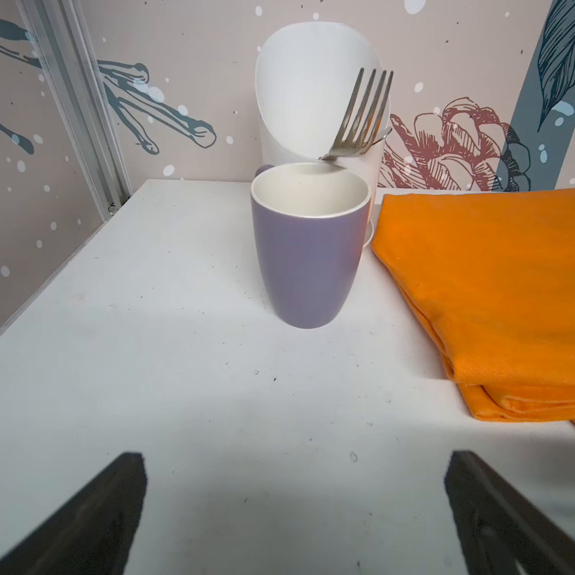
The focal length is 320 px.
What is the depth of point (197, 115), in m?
0.43
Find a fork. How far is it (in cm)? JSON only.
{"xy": [349, 146], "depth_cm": 20.9}
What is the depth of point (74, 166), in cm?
41.4
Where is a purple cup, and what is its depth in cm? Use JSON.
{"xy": [311, 200], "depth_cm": 25.9}
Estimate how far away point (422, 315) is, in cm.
25.7
